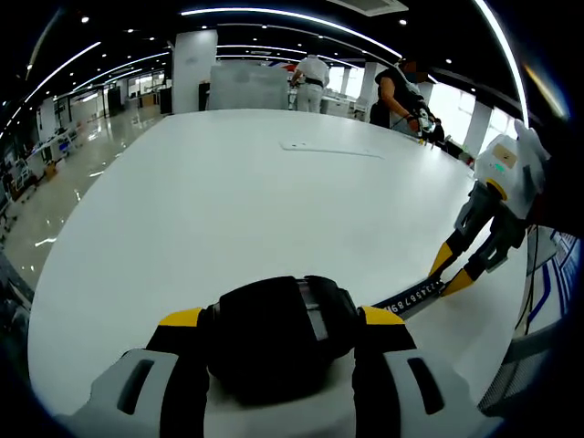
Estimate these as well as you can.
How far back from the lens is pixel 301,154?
43.7 cm.
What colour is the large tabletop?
White
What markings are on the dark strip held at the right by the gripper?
It has a row of light-coloured numbers printed along it.
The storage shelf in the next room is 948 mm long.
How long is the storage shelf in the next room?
948 mm
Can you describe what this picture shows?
Grippers with yellow-marked fingers hold a dark object and the strip extending from it over a white table, with people in a large indoor space behind.
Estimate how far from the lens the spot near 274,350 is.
6.5 cm.
